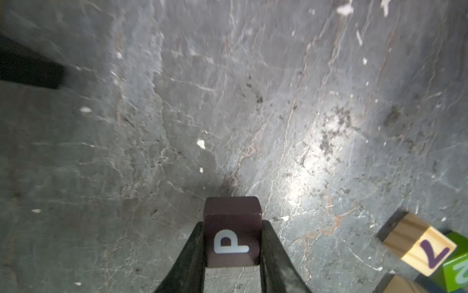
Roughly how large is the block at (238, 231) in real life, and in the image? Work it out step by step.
True size ≈ 2.9 cm
Opposite edges: (204, 232), (261, 231)
Apparent size = √((261 - 204)² + (232 - 231)²) = 57 px
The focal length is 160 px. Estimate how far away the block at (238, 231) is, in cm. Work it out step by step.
Depth = focal length × true size / apparent size = 160 × 2.9 / 57 = 8.1 cm
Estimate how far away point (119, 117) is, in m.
0.097
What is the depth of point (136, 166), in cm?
10.3
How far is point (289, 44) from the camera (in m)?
0.095
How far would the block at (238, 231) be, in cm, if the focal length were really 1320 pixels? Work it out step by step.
Depth = focal length × true size / apparent size = 1320 × 2.9 / 57 = 67.2 cm
